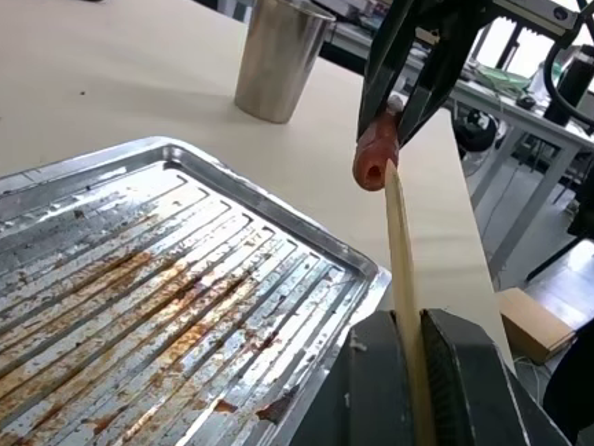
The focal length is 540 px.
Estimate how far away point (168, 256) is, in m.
0.23
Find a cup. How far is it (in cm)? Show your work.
Position in the image: (281, 54)
Opposite edges: (245, 41), (311, 70)
Span in pixels = √((311 − 245)² + (70 − 41)²) = 72 px
Real span ≈ 5.8 cm
Depth = focal length × real span ÷ span in pixels = 540 × 5.8 ÷ 72 = 43.5 cm
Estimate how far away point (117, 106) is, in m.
0.36
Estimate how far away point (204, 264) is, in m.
0.24
